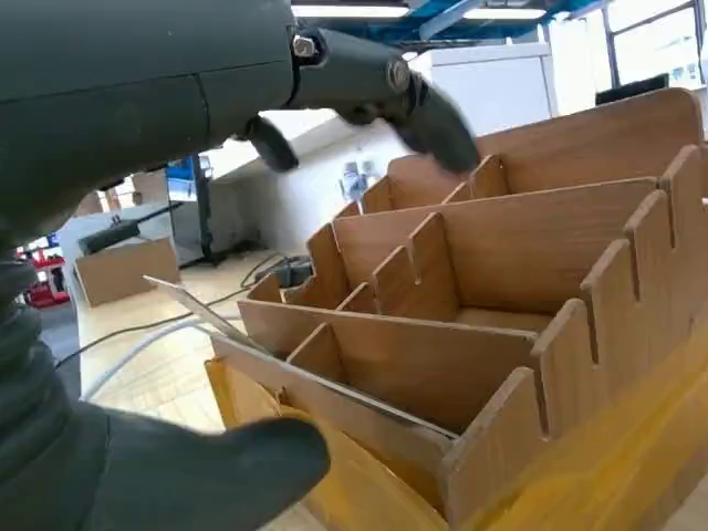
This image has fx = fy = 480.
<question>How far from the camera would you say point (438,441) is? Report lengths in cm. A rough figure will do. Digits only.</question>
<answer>11</answer>
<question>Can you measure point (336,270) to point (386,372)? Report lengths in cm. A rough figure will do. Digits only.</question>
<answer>14</answer>
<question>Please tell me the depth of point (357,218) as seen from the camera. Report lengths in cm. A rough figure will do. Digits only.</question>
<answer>29</answer>
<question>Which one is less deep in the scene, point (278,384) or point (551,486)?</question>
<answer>point (551,486)</answer>
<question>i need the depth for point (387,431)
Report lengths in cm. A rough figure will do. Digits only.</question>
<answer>13</answer>
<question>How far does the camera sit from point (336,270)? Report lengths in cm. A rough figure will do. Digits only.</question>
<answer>31</answer>
